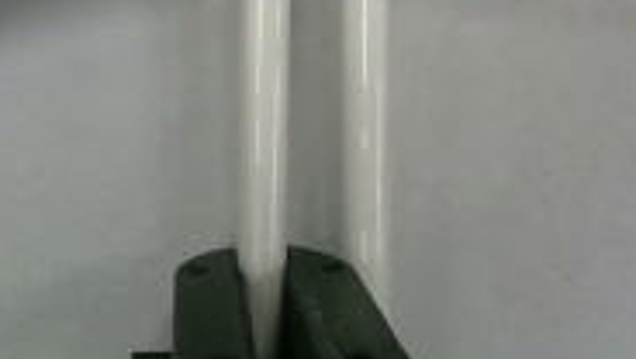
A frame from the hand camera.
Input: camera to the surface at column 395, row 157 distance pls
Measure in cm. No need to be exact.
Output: 12
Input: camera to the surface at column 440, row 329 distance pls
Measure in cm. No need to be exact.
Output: 12
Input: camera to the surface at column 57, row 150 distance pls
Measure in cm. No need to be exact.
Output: 10
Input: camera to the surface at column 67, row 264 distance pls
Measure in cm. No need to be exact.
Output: 10
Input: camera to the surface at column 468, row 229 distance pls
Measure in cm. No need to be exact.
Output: 12
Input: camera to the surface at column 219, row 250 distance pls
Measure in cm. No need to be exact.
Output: 10
